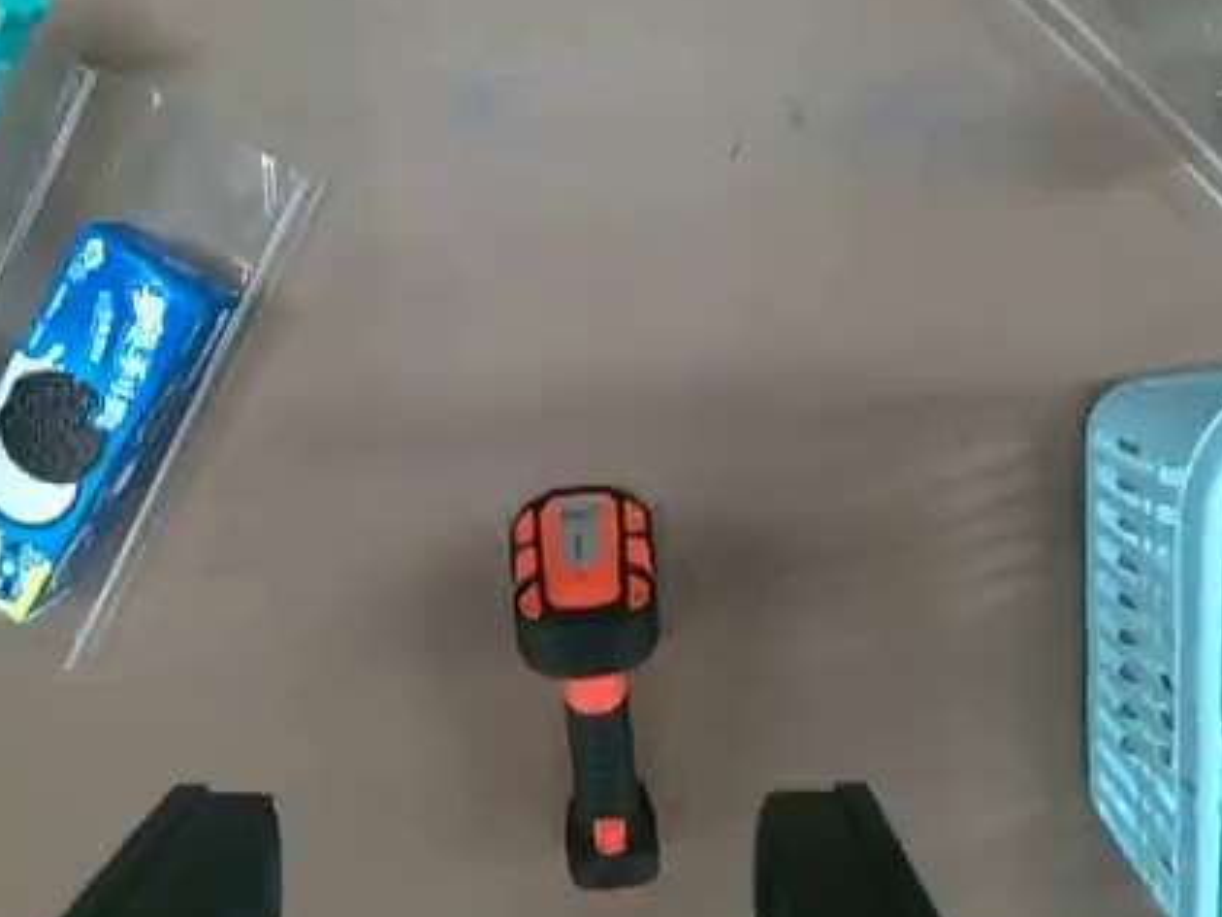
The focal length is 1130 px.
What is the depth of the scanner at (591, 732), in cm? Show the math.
Real size ≈ 20.2 cm
Edge pixels: (579, 487), (600, 888)
Apparent size = √((600 - 579)² + (888 - 487)²) = 402 px
Depth = focal length · real size / apparent size = 1130 · 20.2 / 402 = 56.8 cm
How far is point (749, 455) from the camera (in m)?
0.590
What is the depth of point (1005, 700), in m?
0.623
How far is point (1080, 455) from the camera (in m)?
0.593
